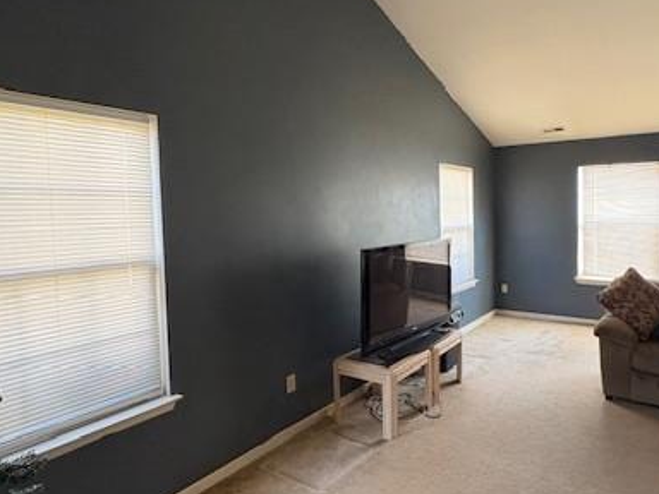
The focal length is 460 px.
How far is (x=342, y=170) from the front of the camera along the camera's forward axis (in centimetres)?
343

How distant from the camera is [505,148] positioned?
226 inches

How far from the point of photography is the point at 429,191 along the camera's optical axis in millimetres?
4486

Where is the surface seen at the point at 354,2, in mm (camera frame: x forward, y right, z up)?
(3473, 214, 1885)

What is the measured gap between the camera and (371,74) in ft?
12.0

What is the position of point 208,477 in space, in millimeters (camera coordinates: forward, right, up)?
(2675, -614, -1234)

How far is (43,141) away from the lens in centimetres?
210

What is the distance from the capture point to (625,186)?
16.0ft

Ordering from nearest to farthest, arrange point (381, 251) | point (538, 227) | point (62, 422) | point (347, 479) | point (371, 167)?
1. point (62, 422)
2. point (347, 479)
3. point (381, 251)
4. point (371, 167)
5. point (538, 227)

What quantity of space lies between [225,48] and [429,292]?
87.2 inches

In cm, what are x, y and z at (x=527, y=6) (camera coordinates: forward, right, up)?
(318, 150, 182)

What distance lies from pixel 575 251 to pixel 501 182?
1298mm

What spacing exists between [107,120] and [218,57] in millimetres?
710

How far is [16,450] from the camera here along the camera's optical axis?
2.05m

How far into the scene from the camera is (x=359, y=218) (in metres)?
3.61

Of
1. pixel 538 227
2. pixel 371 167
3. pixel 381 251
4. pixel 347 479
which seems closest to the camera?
pixel 347 479

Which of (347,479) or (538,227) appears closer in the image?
(347,479)

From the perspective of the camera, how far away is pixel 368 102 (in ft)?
12.0

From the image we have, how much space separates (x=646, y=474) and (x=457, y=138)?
3625 millimetres

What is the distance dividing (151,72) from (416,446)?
255 centimetres

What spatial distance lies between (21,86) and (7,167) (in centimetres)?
32

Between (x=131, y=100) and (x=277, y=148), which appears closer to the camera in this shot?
(x=131, y=100)

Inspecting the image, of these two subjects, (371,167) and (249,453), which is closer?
(249,453)
